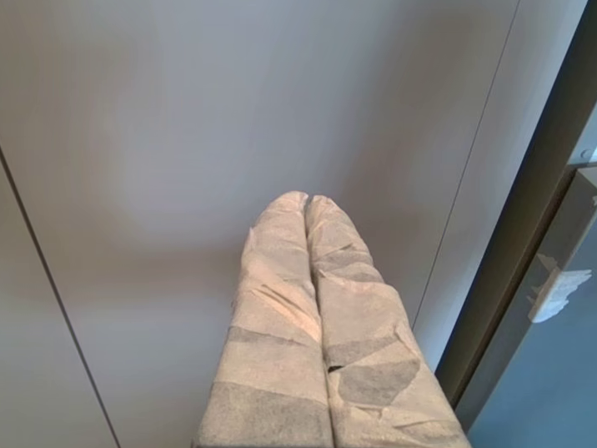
the surface at column 187, row 150 to the surface at column 206, row 269 straight line (centimetres) = 17.1
point-to-point distance the surface at column 418, row 134–the surface at column 75, row 192 (centimetres) = 34.6
camera depth of the surface at column 206, row 269 (centimetres) = 63.1
less depth (the surface at column 187, row 150 vs the surface at column 232, row 224) = surface at column 187, row 150
the surface at column 418, row 134 depth value (centimetres) = 57.0
viewer distance to the surface at column 238, row 186 (centimetres) = 55.9
estimated 3D distance, the surface at column 232, row 224 to the surface at column 594, row 124 (centimetres) = 39.3
distance to the surface at column 594, row 124 minus distance to the surface at column 75, row 192 (centimetres) = 8.2
